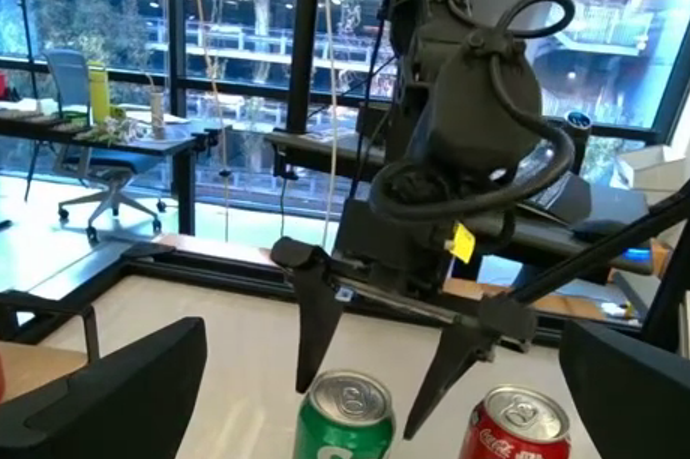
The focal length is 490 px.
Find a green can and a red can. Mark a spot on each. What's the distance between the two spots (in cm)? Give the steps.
Green can: pixel (347, 423), depth ≈ 29.3 cm
Red can: pixel (515, 453), depth ≈ 29.9 cm
Gap across the image ≈ 10.6 cm
Depth gap = 29.9 - 29.3 = 0.6 cm
Total distance = sqrt(gap across the image^2 + depth gap^2) = sqrt(10.6^2 + 0.6^2) = 10.6 cm
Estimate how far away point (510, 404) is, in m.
0.32
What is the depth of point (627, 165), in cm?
290.5
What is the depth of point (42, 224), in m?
3.02
